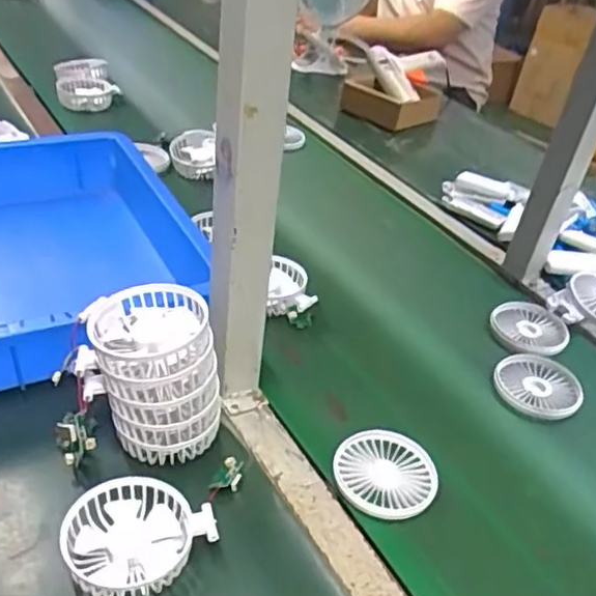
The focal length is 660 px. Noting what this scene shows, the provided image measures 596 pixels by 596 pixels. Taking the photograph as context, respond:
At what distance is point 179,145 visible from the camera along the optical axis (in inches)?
38.95

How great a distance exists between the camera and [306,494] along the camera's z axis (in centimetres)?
53.2

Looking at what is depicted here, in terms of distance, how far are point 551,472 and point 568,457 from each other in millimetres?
30

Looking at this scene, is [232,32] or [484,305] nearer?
[232,32]

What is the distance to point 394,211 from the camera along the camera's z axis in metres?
0.94

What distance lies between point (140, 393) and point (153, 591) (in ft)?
0.47

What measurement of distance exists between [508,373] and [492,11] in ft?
4.39

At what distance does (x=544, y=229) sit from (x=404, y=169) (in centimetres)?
33.9

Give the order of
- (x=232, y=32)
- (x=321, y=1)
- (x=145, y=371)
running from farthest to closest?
(x=321, y=1) → (x=145, y=371) → (x=232, y=32)

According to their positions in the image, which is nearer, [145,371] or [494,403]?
[145,371]

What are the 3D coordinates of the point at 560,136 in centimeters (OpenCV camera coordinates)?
(29.0, -17.8, 73.3)

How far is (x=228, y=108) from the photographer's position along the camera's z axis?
18.83 inches

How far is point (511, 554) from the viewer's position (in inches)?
20.48

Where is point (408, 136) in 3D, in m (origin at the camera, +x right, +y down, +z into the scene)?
(0.200, -0.290, 1.196)

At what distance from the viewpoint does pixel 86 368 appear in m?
0.52

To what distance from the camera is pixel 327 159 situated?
3.455 feet

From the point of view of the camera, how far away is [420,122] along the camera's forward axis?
1235mm

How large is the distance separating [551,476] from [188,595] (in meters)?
0.34

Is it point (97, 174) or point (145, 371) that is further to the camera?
point (97, 174)

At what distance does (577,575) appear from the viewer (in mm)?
512

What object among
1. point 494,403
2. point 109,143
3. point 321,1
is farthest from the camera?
point 321,1

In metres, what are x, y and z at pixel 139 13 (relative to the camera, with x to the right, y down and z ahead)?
(-0.364, -0.651, 1.549)

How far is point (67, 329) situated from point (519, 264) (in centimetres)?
55.8
